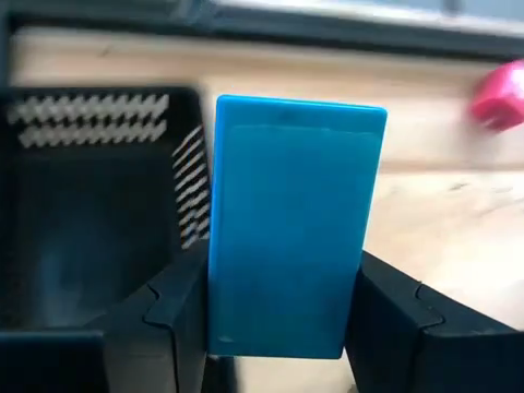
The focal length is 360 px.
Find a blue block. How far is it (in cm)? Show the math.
Location: (297, 147)
Edge pixels: (212, 224), (364, 232)
Size in the image = sqrt((364 - 212)^2 + (232 - 224)^2) = 152 px
Physical size: about 3.3 cm
Depth = focal length * physical size / size in the image = 360 * 3.3 / 152 = 7.8 cm
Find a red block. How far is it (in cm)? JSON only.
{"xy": [503, 104], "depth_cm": 27.6}
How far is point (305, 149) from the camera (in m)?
0.072
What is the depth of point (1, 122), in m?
0.185
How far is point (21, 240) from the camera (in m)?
0.195
